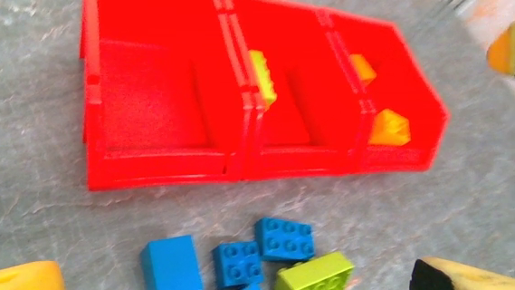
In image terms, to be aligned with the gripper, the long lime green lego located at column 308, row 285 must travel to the left.
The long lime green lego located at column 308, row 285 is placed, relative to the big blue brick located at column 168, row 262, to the right in this shot.
